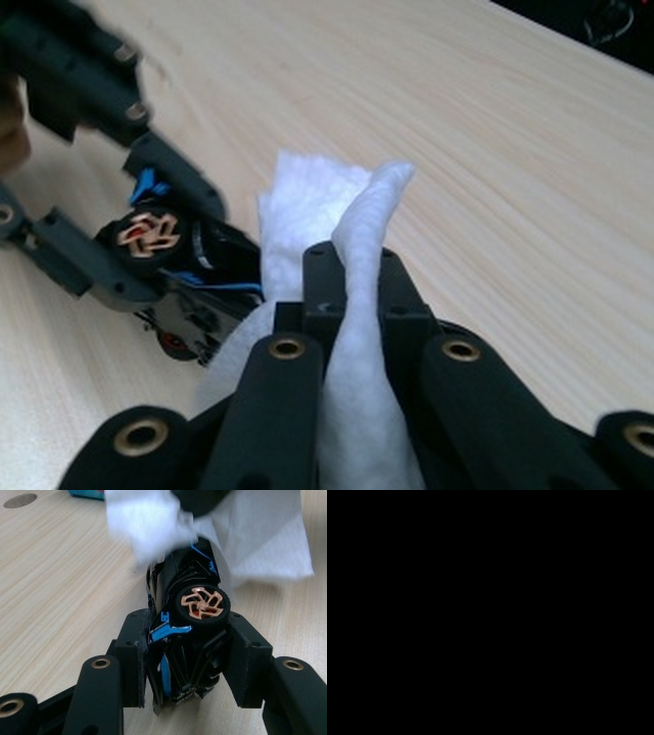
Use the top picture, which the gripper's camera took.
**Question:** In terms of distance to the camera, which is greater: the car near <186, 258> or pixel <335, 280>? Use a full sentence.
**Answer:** Ranking the car near <186, 258> and pixel <335, 280> by depth, the farther comes out as the car near <186, 258>.

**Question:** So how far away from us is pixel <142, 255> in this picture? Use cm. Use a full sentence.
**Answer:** In camera coordinates, pixel <142, 255> has a depth of 12.3 centimetres.

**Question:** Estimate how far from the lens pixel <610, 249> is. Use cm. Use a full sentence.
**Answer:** Pixel <610, 249> is at a depth of 23.6 centimetres.

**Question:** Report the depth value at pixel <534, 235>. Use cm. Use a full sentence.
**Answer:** By my estimate, pixel <534, 235> is 23.6 centimetres from the camera.

